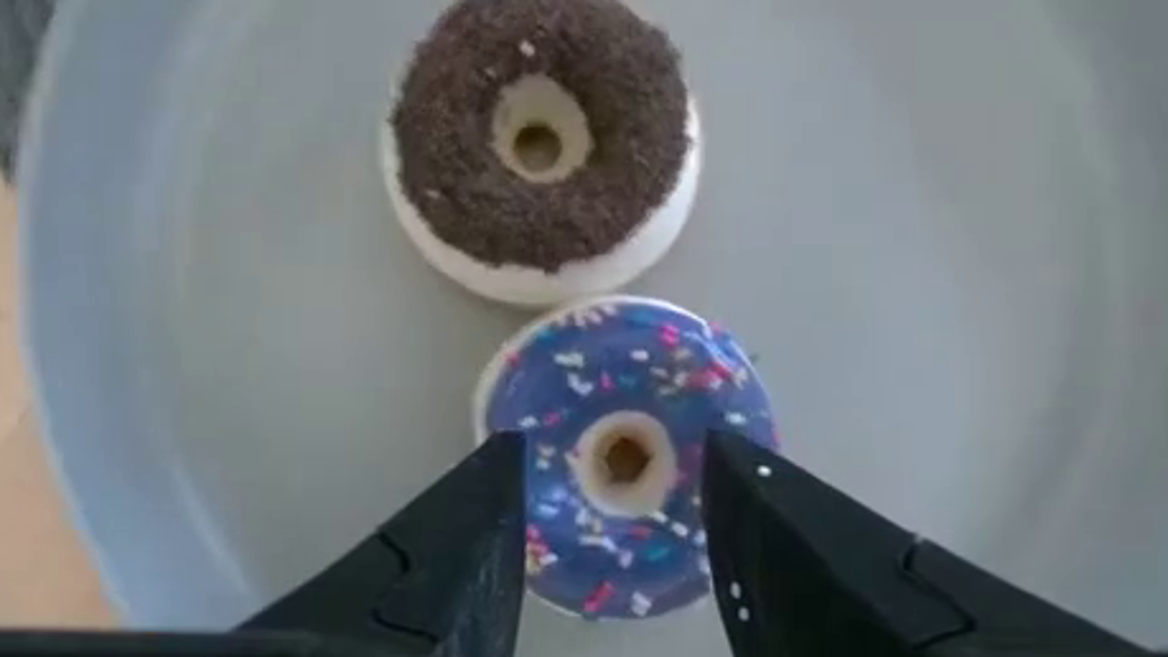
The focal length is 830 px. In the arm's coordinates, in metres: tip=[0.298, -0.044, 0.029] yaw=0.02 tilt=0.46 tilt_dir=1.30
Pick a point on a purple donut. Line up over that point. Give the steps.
Purple donut: at (624, 457)
Going straight down, the gripper lands at: (579, 462)
Offset right in the picture ≈ 0.007 m
Offset up in the picture ≈ 0.001 m
Picture right, in the arm's axes = (cos(yaw), sin(yaw)) = (cos(0.02), sin(0.02)) = (1.000, 0.020)
Picture up, in the arm's axes = (-sin(yaw), cos(yaw)) = (-0.020, 1.000)
Move = offset right × picture right + offset up × picture up = 0.007 × (1.000, 0.020) + 0.001 × (-0.020, 1.000) = (0.007, 0.001) m
Target = tip + move = (0.298, -0.044) + (0.007, 0.001) = (0.305, -0.043) m
Length of the move = √(0.007² + 0.001²) = 0.007 m
Lined up to begin with (within 0.02 m)? 0.007 < 0.02, so yes
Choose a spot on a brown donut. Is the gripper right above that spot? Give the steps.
Brown donut: at (540, 120)
Going straight down, the gripper lands at: (579, 462)
Offset right in the picture ≈ -0.005 m
Offset up in the picture ≈ 0.050 m
Picture right, in the arm's axes = (cos(yaw), sin(yaw)) = (cos(0.02), sin(0.02)) = (1.000, 0.020)
Picture up, in the arm's axes = (-sin(yaw), cos(yaw)) = (-0.020, 1.000)
Move = offset right × picture right + offset up × picture up = -0.005 × (1.000, 0.020) + 0.050 × (-0.020, 1.000) = (-0.006, 0.050) m
Target = tip + move = (0.298, -0.044) + (-0.006, 0.050) = (0.292, 0.006) m
Length of the move = √((-0.006)² + 0.050²) = 0.050 m
Lined up (within 0.02 m)? 0.050 ≥ 0.02, so no
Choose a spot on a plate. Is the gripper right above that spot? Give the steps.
Plate: at (1118, 189)
Going straight down, the gripper lands at: (579, 462)
Offset right in the picture ≈ 0.104 m
Offset up in the picture ≈ 0.047 m
Picture right, in the arm's axes = (cos(yaw), sin(yaw)) = (cos(0.02), sin(0.02)) = (1.000, 0.020)
Picture up, in the arm's axes = (-sin(yaw), cos(yaw)) = (-0.020, 1.000)
Move = offset right × picture right + offset up × picture up = 0.104 × (1.000, 0.020) + 0.047 × (-0.020, 1.000) = (0.103, 0.049) m
Target = tip + move = (0.298, -0.044) + (0.103, 0.049) = (0.401, 0.005) m
Length of the move = √(0.103² + 0.049²) = 0.114 m
Lined up (within 0.02 m)? 0.114 ≥ 0.02, so no
